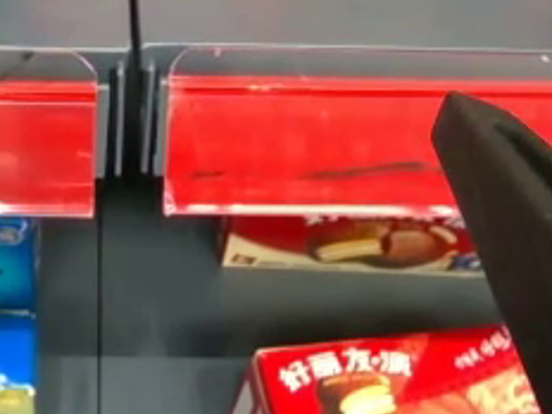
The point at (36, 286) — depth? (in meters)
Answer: 0.547 m
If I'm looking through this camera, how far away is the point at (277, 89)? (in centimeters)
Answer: 21.3 cm
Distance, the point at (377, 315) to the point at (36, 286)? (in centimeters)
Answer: 26.2 cm
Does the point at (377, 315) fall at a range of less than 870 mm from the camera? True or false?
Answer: True
